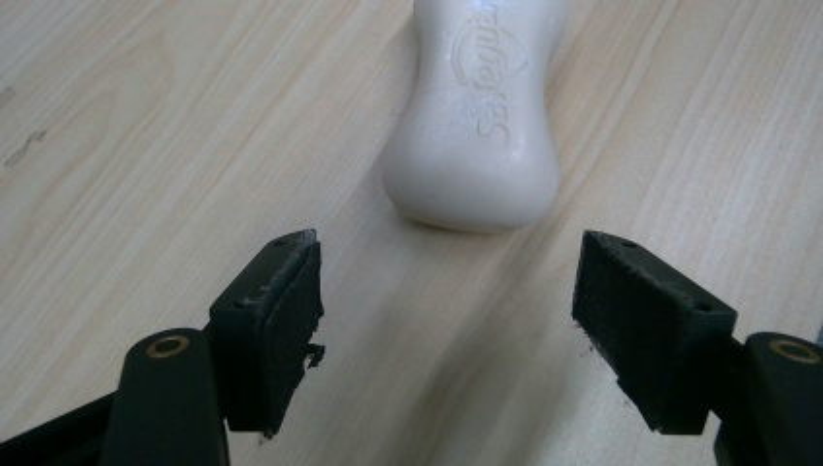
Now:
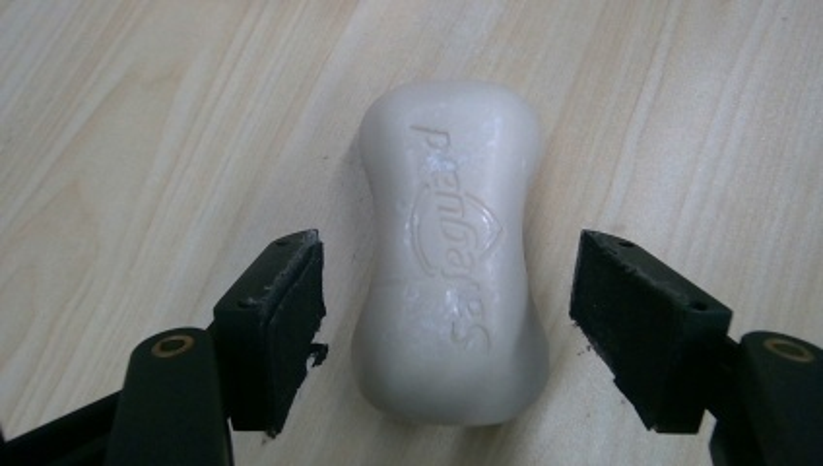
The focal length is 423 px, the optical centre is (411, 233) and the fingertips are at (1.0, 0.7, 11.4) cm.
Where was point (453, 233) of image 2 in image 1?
[487, 57]
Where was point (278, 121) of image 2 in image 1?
[342, 3]
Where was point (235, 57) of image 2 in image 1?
out of view
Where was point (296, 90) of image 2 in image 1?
out of view
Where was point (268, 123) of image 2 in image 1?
[333, 4]
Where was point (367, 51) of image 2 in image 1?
out of view
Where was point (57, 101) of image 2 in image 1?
out of view
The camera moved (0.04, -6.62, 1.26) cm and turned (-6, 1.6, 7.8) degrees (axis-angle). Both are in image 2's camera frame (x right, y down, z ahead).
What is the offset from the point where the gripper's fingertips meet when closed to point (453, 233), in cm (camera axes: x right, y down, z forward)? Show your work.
Same point in image 1: (487, 57)
Lens distortion: small
Without the rotation = (487, 57) rotated by (6, -1.6, -7.8) degrees = (450, -5)
Shift in y = -5 - 233 = -238 px
Pixels from centre = -5 - 233 = -238 px
Depth = (focal length * move down - pixels from centre * move ahead) / shift = (423 * (-6.62) - (-238) * 1.26) / (-238) = (-2800.26 - (-299.88)) / (-238) = -2500.38 / (-238) = 10.5 cm
Right of the camera = (x - centre x) * depth / focal length = (453 - 411) * 10.5 / 423 = 1.0 cm
Down from the camera = (y - centre y) * depth / focal length = (233 - 233) * 10.5 / 423 = 0.0 cm
From the fingertips = (right, down, depth) - fingertips = (1.0, 0.0, 10.5) - (1.0, 0.7, 11.4) = (0.0, -0.7, -0.9) cm
Between the fingers? yes
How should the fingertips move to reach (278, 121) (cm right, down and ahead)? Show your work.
Same point in image 1: (342, 3)
Lens distortion: small
Without the rotation = (342, 3) rotated by (6, -1.6, -7.8) degrees = (289, -46)
Shift in y = -46 - 121 = -167 px
Pixels from centre = -46 - 233 = -279 px
Depth = (focal length * move down - pixels from centre * move ahead) / shift = (423 * (-6.62) - (-279) * 1.26) / (-167) = (-2800.26 - (-351.54)) / (-167) = -2448.72 / (-167) = 14.7 cm
Right of the camera = (x - centre x) * depth / focal length = (278 - 411) * 14.7 / 423 = -4.6 cm
Down from the camera = (y - centre y) * depth / focal length = (121 - 233) * 14.7 / 423 = -3.9 cm
From the fingertips = (right, down, depth) - fingertips = (-4.6, -3.9, 14.7) - (1.0, 0.7, 11.4) = (-5.6, -4.6, 3.3) cm
Between the fingers? no
